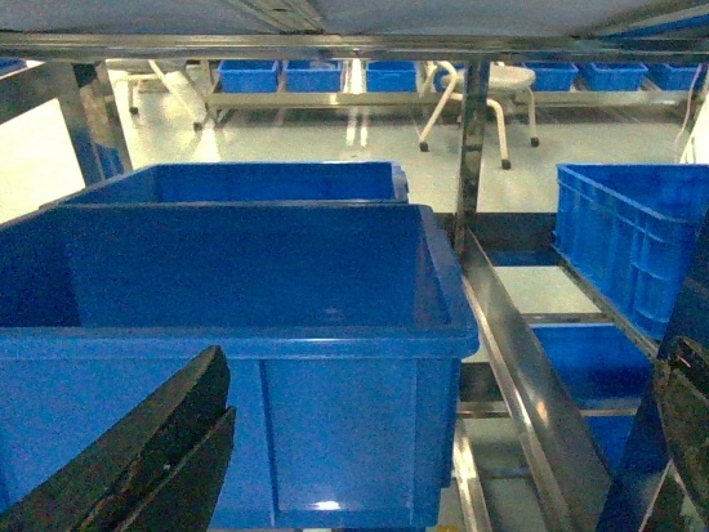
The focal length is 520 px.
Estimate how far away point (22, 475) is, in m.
0.360
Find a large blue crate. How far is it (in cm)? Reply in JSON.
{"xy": [374, 180], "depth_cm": 97.6}
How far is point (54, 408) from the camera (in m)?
0.339
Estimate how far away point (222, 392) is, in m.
0.097
